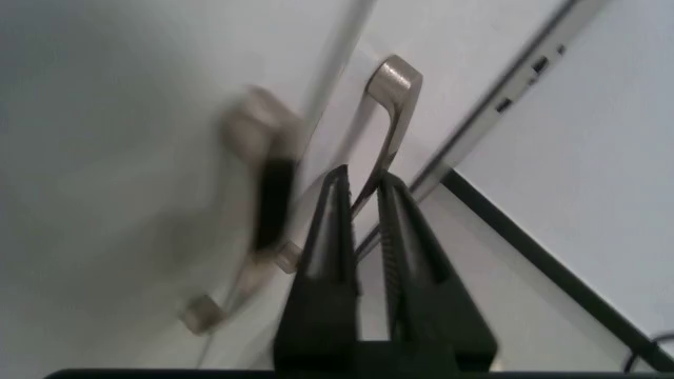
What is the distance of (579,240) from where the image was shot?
0.926 m

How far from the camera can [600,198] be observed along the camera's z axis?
882 millimetres

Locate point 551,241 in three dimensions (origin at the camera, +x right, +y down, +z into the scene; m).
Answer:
(0.619, 0.138, 0.954)

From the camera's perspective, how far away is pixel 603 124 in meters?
0.770

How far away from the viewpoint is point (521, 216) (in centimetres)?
99.5

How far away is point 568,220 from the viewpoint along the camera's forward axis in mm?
942

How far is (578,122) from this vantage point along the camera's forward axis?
2.612 ft

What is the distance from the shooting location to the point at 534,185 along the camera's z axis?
0.934 m

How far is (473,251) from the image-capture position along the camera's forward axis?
940mm

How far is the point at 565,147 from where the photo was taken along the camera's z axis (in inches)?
33.69
